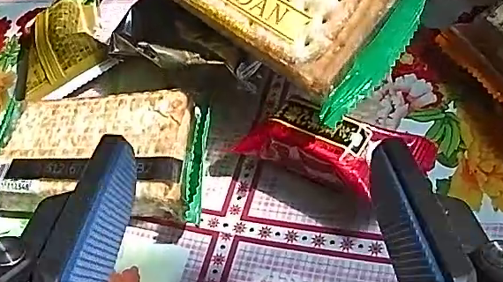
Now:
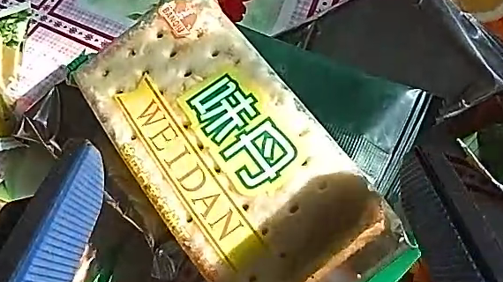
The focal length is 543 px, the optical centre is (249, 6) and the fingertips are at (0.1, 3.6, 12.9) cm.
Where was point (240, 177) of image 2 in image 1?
out of view
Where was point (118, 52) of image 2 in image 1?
out of view
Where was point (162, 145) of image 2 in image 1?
out of view
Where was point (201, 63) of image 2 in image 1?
out of view
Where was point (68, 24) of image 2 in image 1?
out of view
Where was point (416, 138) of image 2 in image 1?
out of view
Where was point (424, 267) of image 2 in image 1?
[445, 32]
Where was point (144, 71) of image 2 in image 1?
out of view
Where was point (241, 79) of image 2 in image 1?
out of view
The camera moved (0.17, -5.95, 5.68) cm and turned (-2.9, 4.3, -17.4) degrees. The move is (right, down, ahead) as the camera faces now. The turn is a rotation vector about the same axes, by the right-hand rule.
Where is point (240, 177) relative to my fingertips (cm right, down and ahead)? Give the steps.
Same point in image 1: out of view, so can't triangulate
Depth ~ 13.2 cm
Right of the camera = (x - centre x) * depth / focal length = (240 - 249) * 13.2 / 543 = -0.2 cm
Down from the camera = (y - centre y) * depth / focal length = (177 - 6) * 13.2 / 543 = 4.2 cm
From the fingertips = (right, down, depth) - fingertips = (-0.2, 4.2, 13.2) - (0.1, 3.6, 12.9) = (-0.3, 0.6, 0.3) cm
Between the fingers? yes
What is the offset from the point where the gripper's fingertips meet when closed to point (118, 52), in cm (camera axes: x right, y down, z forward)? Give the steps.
Same point in image 1: out of view, so can't triangulate
Depth ~ 15.5 cm
Right of the camera = (x - centre x) * depth / focal length = (118 - 249) * 15.5 / 543 = -3.7 cm
Down from the camera = (y - centre y) * depth / focal length = (52 - 6) * 15.5 / 543 = 1.3 cm
From the fingertips = (right, down, depth) - fingertips = (-3.7, 1.3, 15.5) - (0.1, 3.6, 12.9) = (-3.8, -2.3, 2.6) cm
Between the fingers? no
